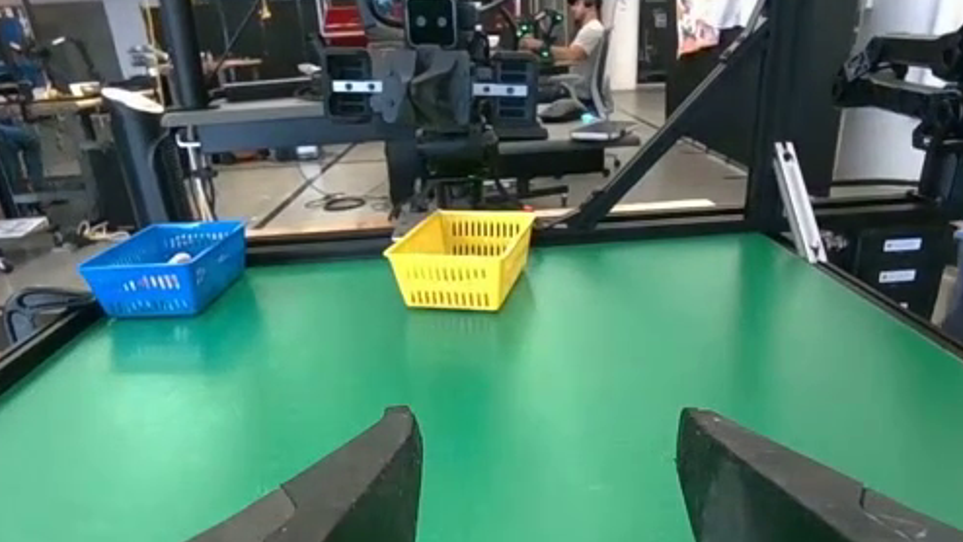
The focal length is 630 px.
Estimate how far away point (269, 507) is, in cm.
7.0
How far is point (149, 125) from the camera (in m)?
1.524
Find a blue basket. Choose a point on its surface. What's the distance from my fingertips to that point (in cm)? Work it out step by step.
Where the fingertips would meet: pixel (553, 434), depth ≈ 11.0 cm
Blue basket: pixel (145, 287), depth ≈ 58.6 cm
Ahead = object depth − fingertip depth = 58.6 − 11.0 = 47.6 cm
Right of the fingertips ≈ -33.6 cm
Down from the fingertips ≈ -5.3 cm
Straight-line distance = √(ahead² + right² + down²) = √(47.6² + (-33.6)² + (-5.3)²) = 58.5 cm
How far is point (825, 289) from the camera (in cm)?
59.3
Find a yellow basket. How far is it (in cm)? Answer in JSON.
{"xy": [486, 240], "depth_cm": 70.0}
